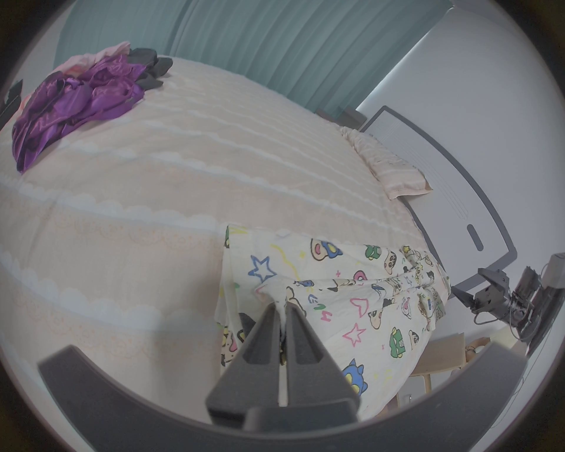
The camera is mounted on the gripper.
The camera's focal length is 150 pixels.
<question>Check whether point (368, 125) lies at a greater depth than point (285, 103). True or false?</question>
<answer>True.</answer>
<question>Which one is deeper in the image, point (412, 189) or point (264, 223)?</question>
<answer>Point (412, 189).</answer>
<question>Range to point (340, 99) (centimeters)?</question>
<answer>123.1 cm.</answer>
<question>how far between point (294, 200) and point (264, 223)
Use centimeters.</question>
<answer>6.9 cm.</answer>
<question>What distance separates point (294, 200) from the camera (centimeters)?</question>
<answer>20.8 cm.</answer>
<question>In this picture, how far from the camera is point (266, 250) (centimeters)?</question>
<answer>12.3 cm.</answer>
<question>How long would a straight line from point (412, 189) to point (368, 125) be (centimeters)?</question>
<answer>85.2 cm.</answer>
